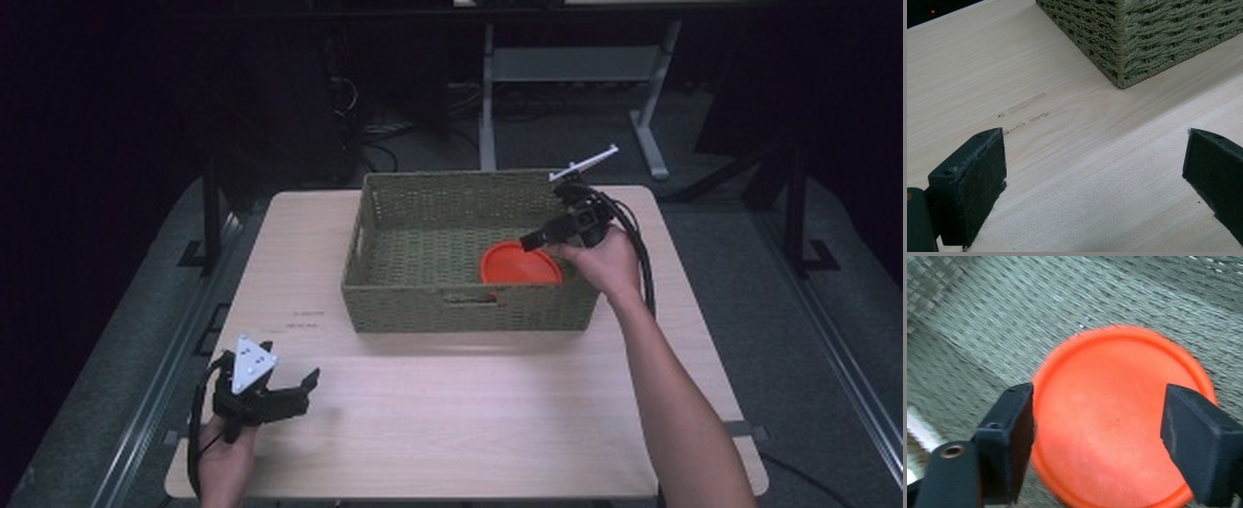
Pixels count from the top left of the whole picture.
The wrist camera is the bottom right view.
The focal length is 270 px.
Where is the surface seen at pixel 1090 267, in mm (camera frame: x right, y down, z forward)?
(16, -124, 288)

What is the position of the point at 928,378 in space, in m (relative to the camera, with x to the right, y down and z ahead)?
(-0.166, -0.004, 0.296)

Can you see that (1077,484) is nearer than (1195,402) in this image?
No

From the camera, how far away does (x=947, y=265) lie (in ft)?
1.024

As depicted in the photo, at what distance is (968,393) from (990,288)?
13.2 centimetres

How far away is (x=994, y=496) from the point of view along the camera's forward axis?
0.072m

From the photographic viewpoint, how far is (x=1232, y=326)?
0.228m

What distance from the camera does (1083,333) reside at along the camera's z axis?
26.4 centimetres

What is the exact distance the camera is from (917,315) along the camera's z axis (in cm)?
31.5

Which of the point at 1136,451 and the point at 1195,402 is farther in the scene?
the point at 1136,451

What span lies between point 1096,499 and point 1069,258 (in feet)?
0.826

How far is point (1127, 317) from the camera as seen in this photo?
0.257m

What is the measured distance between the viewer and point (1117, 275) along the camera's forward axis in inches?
10.83

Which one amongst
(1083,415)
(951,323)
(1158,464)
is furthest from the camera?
(951,323)

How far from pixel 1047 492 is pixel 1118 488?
0.064 metres

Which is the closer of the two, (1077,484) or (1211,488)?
(1211,488)

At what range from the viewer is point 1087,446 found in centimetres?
21.1

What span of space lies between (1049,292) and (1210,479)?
0.858ft

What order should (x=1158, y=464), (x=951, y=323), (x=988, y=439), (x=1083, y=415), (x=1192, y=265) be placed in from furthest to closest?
(x=951, y=323), (x=1192, y=265), (x=1083, y=415), (x=1158, y=464), (x=988, y=439)

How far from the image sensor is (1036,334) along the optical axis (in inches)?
10.95

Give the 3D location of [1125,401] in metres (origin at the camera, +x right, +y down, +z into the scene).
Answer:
(0.041, 0.016, 0.216)

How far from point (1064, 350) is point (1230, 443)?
0.179 m

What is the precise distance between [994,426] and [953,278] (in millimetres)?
320
